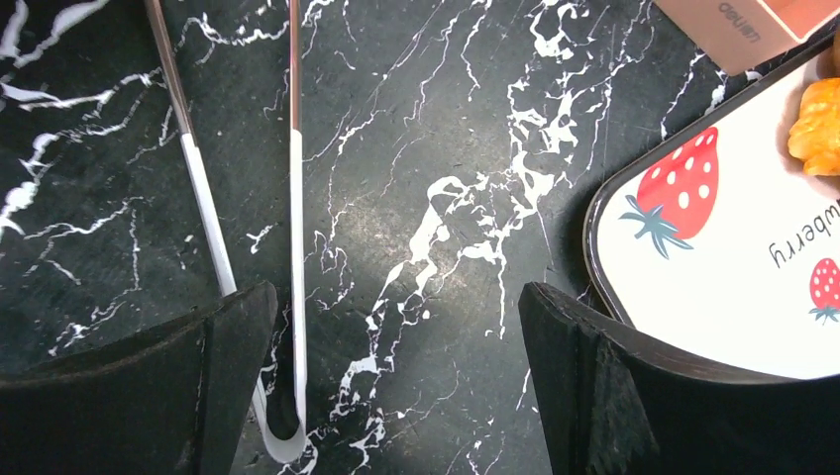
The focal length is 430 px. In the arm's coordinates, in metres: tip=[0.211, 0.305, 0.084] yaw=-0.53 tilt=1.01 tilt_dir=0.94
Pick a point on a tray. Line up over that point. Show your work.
Tray: at (713, 287)
Going straight down, the gripper lands at: (378, 292)
Offset right in the image ≈ 0.204 m
Offset up in the image ≈ 0.002 m
Image right, in the arm's axes = (cos(yaw), sin(yaw)) = (cos(-0.53), sin(-0.53)) = (0.863, -0.506)
Image up, in the arm's axes = (-sin(yaw), cos(yaw)) = (0.506, 0.863)
Move = offset right * image right + offset up * image up = 0.204 * (0.863, -0.506) + 0.002 * (0.506, 0.863) = (0.177, -0.101) m
New position = tip + move = (0.211, 0.305) + (0.177, -0.101) = (0.388, 0.204) m
Distance to move = sqrt(0.177^2 + (-0.101)^2) = 0.204 m
Lined up before the move (within 0.02 m)? 0.204 >= 0.02, so no
